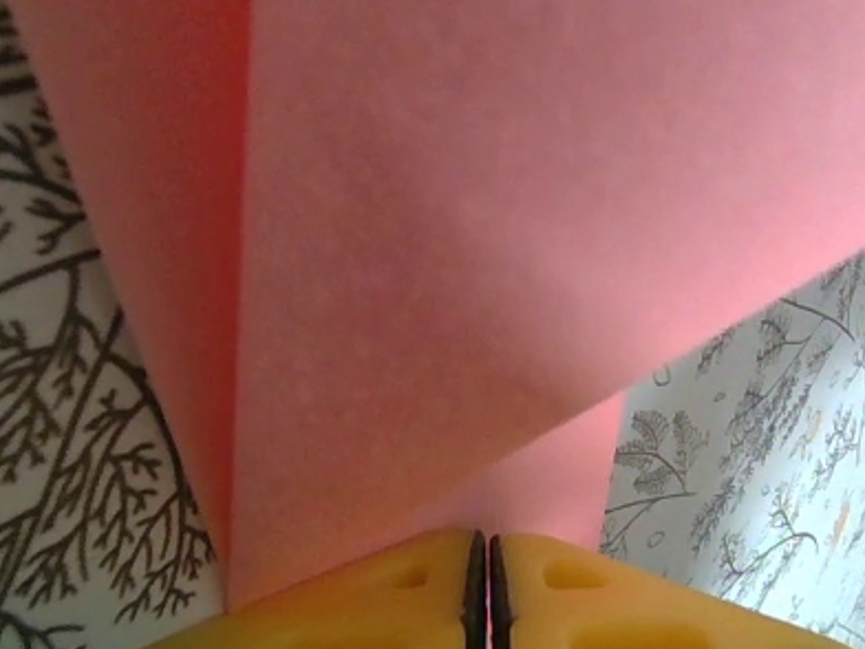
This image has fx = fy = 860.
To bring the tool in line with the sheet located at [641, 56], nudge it right.
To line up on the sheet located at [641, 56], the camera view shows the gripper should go up.
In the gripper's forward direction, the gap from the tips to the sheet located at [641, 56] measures 0.013 meters.
